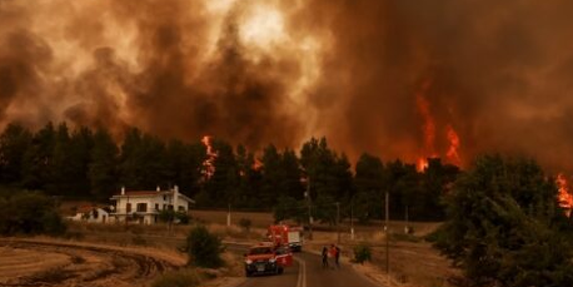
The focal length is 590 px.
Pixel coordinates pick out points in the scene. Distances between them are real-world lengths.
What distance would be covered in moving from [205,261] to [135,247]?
2438cm

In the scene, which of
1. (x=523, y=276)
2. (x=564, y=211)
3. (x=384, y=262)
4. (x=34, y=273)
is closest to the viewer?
(x=523, y=276)

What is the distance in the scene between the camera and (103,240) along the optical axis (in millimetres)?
77265

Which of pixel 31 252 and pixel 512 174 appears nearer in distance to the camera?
pixel 512 174

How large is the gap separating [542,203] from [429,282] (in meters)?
15.7

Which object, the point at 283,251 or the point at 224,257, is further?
the point at 224,257

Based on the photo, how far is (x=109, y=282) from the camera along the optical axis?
39271 millimetres

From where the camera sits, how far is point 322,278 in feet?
131

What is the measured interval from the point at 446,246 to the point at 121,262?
112ft

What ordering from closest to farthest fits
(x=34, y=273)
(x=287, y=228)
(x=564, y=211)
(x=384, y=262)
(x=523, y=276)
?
(x=523, y=276) < (x=564, y=211) < (x=34, y=273) < (x=384, y=262) < (x=287, y=228)

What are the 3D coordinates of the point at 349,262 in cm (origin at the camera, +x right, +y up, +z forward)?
(635, -1187, 5940)

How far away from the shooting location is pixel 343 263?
189 feet

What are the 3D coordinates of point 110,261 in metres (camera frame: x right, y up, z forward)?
(-15.45, -10.35, 53.51)

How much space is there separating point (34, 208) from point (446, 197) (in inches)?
2671

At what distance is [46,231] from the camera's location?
265ft

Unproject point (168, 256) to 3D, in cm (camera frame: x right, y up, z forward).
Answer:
(-1169, -1117, 5998)

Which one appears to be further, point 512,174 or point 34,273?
point 34,273

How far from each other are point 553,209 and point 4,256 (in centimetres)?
4863

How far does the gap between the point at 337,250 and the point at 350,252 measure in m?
26.1

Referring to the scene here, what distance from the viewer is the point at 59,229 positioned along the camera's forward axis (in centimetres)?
8168

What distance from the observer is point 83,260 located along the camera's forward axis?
5325 centimetres

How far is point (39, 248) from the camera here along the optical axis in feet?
207

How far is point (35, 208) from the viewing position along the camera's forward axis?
266 ft
